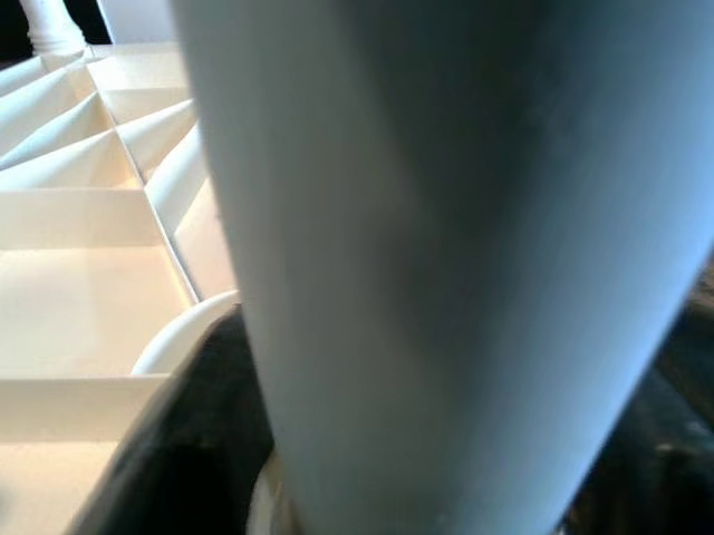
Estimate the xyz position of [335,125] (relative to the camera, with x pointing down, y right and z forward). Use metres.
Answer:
(-0.014, -0.002, 0.046)

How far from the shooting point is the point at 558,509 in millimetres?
60

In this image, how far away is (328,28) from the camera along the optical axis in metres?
0.041

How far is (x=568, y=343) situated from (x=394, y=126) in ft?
0.108

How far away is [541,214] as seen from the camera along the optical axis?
4.6 centimetres

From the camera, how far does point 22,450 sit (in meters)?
0.126

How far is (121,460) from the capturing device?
58mm

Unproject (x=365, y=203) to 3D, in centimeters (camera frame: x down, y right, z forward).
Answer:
(-0.6, 0.1, 4.8)

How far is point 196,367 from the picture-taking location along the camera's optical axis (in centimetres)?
6.3

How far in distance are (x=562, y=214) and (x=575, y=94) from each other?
0.012 metres

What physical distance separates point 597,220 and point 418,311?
0.069 feet

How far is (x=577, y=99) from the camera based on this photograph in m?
0.041

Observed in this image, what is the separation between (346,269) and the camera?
0.172 feet

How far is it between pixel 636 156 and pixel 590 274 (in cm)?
1.3

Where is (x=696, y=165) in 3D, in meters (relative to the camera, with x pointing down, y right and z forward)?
(-0.010, 0.034, 0.045)

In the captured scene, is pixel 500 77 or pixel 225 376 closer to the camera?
pixel 500 77

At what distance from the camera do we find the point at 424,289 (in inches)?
2.00

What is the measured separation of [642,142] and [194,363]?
2.38 inches

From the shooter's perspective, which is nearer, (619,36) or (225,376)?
(619,36)
